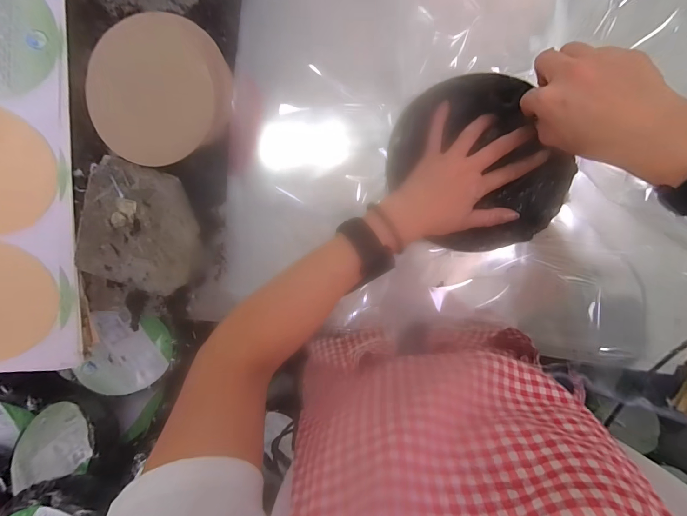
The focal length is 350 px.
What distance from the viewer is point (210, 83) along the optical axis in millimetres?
359

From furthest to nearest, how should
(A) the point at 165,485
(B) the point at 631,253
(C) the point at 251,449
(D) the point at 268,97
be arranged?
(B) the point at 631,253
(D) the point at 268,97
(C) the point at 251,449
(A) the point at 165,485

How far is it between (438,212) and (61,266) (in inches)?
18.53

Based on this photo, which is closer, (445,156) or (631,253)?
(445,156)

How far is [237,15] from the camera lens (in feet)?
1.368

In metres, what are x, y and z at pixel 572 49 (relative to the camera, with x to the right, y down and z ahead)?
(0.189, -0.173, 0.288)

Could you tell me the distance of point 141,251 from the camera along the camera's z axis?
43.0cm

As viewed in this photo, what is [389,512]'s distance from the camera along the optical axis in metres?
0.180

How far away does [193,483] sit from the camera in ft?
0.620

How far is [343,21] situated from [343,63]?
4.5cm

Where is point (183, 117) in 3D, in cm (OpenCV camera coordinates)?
(-16.8, -14.8, 36.2)

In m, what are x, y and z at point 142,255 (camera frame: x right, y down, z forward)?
(-0.253, -0.003, 0.431)

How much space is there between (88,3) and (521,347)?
663 mm

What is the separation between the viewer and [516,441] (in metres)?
0.214

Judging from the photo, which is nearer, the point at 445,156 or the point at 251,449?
the point at 251,449

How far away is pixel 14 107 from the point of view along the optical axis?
40.6cm

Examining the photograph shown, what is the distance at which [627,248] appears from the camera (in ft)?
1.539

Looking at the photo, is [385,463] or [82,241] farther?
[82,241]

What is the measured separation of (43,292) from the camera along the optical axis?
509 millimetres

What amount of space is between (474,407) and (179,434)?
201 millimetres

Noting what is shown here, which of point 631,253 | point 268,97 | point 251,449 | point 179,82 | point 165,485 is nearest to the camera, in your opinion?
point 165,485

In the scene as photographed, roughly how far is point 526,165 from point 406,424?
28.6cm

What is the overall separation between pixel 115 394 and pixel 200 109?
48.2 cm
